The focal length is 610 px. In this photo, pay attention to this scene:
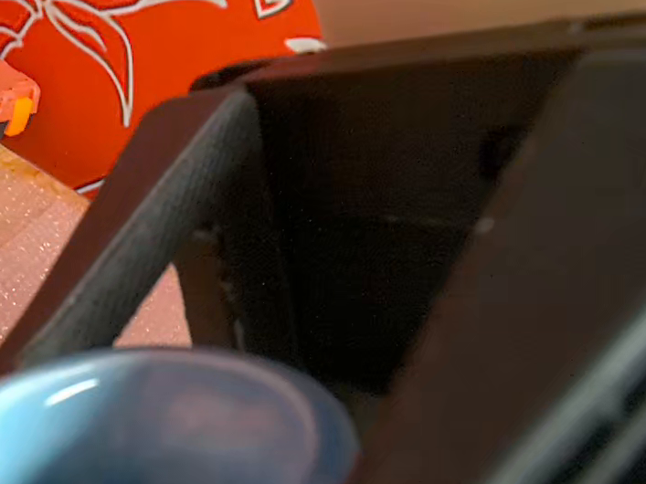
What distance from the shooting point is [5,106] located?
0.571 m

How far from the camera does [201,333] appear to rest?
118mm

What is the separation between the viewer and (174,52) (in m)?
0.636

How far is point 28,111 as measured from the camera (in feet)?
2.039
